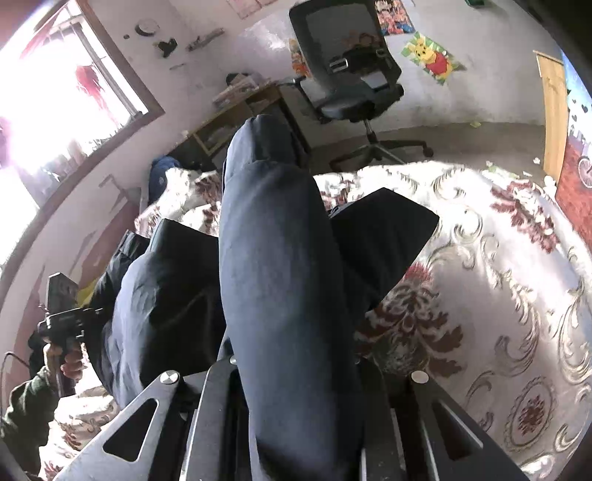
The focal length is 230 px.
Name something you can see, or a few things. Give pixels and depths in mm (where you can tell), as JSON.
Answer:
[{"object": "bedspread", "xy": [500, 281]}, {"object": "black office chair", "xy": [352, 74], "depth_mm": 663}, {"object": "garment", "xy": [385, 229], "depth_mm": 131}, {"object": "cluttered desk", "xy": [241, 107], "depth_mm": 1098}, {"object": "bright window", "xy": [56, 100]}]

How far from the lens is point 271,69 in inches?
51.89

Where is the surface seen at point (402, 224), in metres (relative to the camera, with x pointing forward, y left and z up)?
(0.131, -0.070, 0.021)

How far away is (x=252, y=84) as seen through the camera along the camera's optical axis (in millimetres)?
1338

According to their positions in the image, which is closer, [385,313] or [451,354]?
[451,354]

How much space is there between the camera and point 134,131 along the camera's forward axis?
0.88 meters

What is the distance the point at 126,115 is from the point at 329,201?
1315 millimetres

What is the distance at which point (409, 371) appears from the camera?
196 mm

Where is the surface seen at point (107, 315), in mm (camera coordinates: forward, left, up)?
(269, 298, -93)

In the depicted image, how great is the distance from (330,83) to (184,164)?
27.56 inches

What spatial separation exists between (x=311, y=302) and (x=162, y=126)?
1463 mm

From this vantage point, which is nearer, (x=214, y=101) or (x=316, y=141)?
(x=214, y=101)

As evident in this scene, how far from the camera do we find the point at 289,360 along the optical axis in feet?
0.20

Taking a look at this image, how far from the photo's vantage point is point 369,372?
0.238 feet

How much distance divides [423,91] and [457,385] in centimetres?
180.6

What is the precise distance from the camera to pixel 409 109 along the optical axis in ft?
4.15

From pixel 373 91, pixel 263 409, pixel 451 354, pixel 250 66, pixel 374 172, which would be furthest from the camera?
pixel 250 66

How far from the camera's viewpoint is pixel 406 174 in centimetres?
37.9
